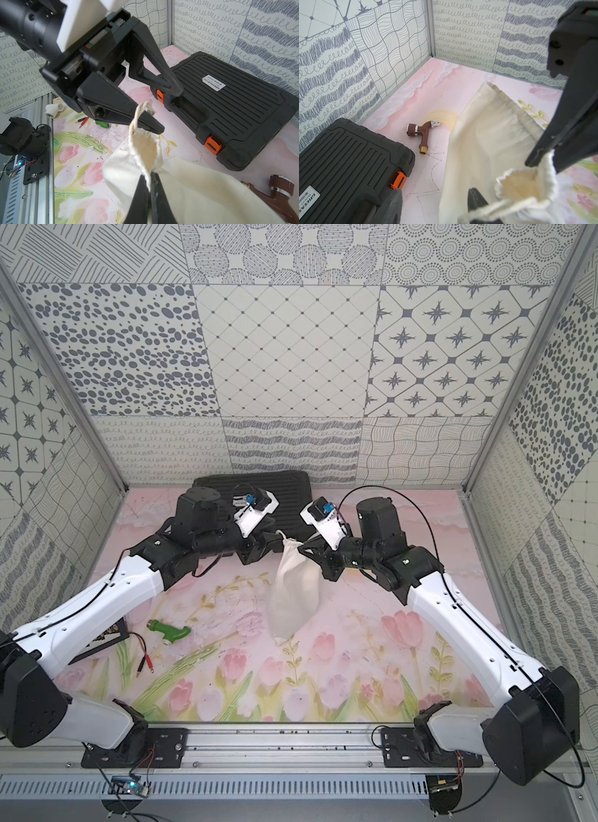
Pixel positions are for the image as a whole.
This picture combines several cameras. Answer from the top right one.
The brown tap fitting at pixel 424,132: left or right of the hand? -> left
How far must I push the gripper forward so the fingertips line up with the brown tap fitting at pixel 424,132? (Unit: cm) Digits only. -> 30.2
